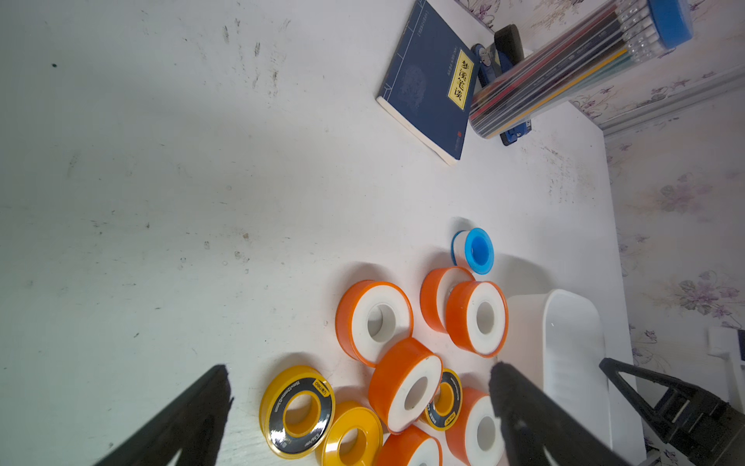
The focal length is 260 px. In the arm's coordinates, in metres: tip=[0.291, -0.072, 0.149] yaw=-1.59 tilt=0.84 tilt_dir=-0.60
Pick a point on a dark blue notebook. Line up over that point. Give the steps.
Dark blue notebook: at (425, 94)
Going straight down, the gripper lands at: (279, 327)
Error right in the picture ≈ 0.159 m
Error up in the picture ≈ 0.252 m
Picture right, in the arm's axes = (cos(yaw), sin(yaw)) = (cos(-1.59), sin(-1.59)) = (-0.019, -1.000)
Picture up, in the arm's axes = (-sin(yaw), cos(yaw)) = (1.000, -0.019)
Move = error right · picture right + error up · picture up = 0.159 · (-0.019, -1.000) + 0.252 · (1.000, -0.019) = (0.249, -0.164) m
Target = tip + move = (0.291, -0.072) + (0.249, -0.164) = (0.540, -0.236) m
Length of the move = √(0.249² + (-0.164)²) = 0.298 m
Already lined up (within 0.02 m)? 0.298 ≥ 0.02, so no
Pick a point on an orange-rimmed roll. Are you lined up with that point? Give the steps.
Orange-rimmed roll: at (381, 331)
Going straight down, the gripper lands at: (279, 327)
Error right in the picture ≈ 0.095 m
Error up in the picture ≈ -0.009 m
Picture right, in the arm's axes = (cos(yaw), sin(yaw)) = (cos(-1.59), sin(-1.59)) = (-0.019, -1.000)
Picture up, in the arm's axes = (-sin(yaw), cos(yaw)) = (1.000, -0.019)
Move = error right · picture right + error up · picture up = 0.095 · (-0.019, -1.000) + (-0.009) · (1.000, -0.019) = (-0.011, -0.095) m
Target = tip + move = (0.291, -0.072) + (-0.011, -0.095) = (0.280, -0.167) m
Length of the move = √((-0.011)² + (-0.095)²) = 0.096 m
Lined up (within 0.02 m)? 0.096 ≥ 0.02, so no
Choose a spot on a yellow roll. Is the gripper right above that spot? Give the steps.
Yellow roll: at (293, 439)
Going straight down, the gripper lands at: (279, 327)
Error right in the picture ≈ 0.010 m
Error up in the picture ≈ -0.072 m
Picture right, in the arm's axes = (cos(yaw), sin(yaw)) = (cos(-1.59), sin(-1.59)) = (-0.019, -1.000)
Picture up, in the arm's axes = (-sin(yaw), cos(yaw)) = (1.000, -0.019)
Move = error right · picture right + error up · picture up = 0.010 · (-0.019, -1.000) + (-0.072) · (1.000, -0.019) = (-0.072, -0.009) m
Target = tip + move = (0.291, -0.072) + (-0.072, -0.009) = (0.219, -0.081) m
Length of the move = √((-0.072)² + (-0.009)²) = 0.073 m
Lined up (within 0.02 m)? 0.073 ≥ 0.02, so no
